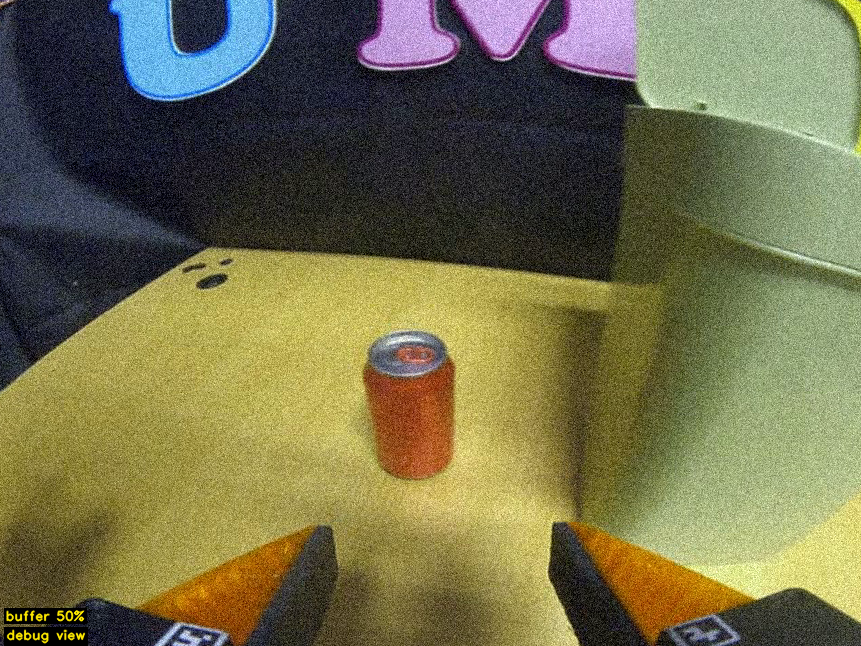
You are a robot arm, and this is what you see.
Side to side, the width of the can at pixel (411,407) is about 58 mm.
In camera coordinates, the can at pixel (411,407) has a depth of 283 mm.
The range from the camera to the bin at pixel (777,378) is 132 mm.
